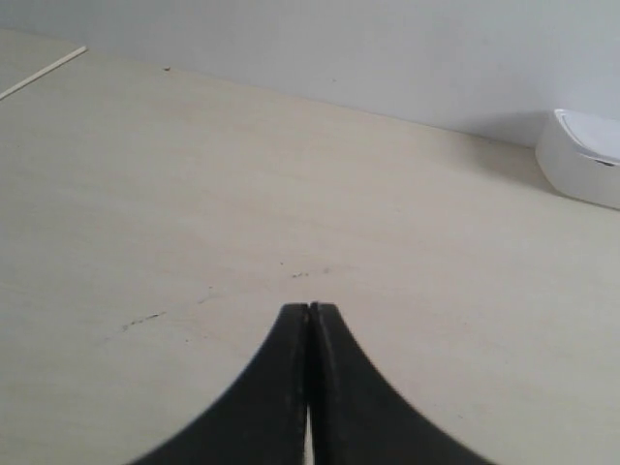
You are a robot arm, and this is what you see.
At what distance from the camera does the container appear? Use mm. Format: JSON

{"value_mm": 534}

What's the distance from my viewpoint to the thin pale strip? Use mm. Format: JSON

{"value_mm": 566}

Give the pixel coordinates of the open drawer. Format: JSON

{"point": null}

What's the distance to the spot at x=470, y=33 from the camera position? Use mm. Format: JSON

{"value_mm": 577}

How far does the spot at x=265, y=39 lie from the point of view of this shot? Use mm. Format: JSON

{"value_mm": 606}

